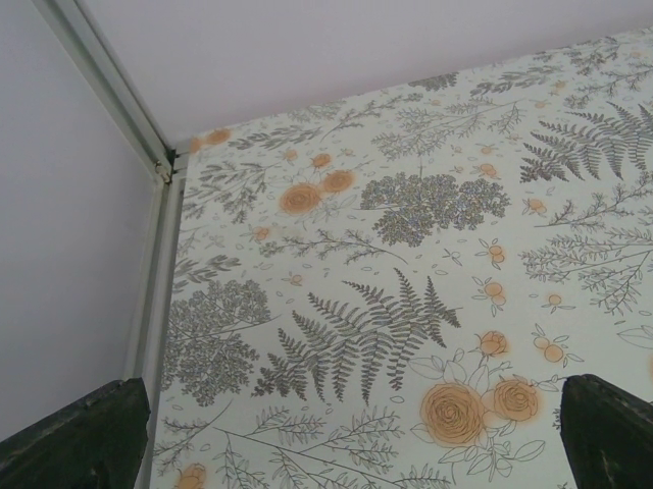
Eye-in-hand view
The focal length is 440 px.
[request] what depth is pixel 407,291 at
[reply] 34.0 centimetres.
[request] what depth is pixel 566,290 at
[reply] 31.3 centimetres.
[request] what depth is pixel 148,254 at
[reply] 47.2 centimetres.
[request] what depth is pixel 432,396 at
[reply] 28.7 centimetres.
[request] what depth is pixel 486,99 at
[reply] 46.6 centimetres.
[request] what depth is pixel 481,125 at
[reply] 44.1 centimetres.
